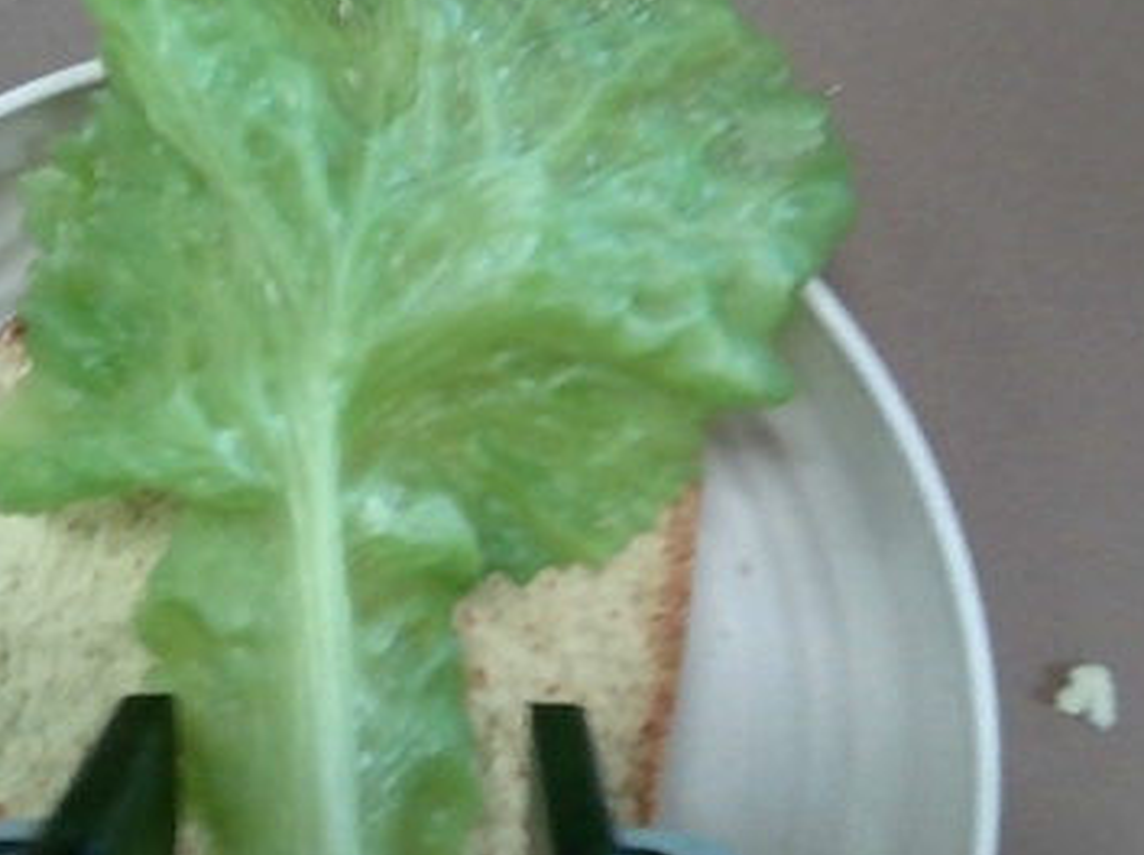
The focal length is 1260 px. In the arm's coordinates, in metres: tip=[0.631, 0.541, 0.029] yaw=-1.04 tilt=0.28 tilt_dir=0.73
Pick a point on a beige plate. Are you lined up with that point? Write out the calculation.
Beige plate: pixel (870, 655)
Spot straight below the gripper: (356, 772)
Error right in the picture ≈ 0.073 m
Error up in the picture ≈ 0.012 m
Picture right, in the arm's axes = (cos(yaw), sin(yaw)) = (cos(-1.04), sin(-1.04)) = (0.506, -0.862)
Picture up, in the arm's axes = (-sin(yaw), cos(yaw)) = (0.862, 0.506)
Move = error right × picture right + error up × picture up = 0.073 × (0.506, -0.862) + 0.012 × (0.862, 0.506) = (0.047, -0.057) m
New position = tip + move = (0.631, 0.541) + (0.047, -0.057) = (0.678, 0.484) m
Length of the move = √(0.047² + (-0.057)²) = 0.074 m
Lined up (within 0.02 m)? 0.074 ≥ 0.02, so no
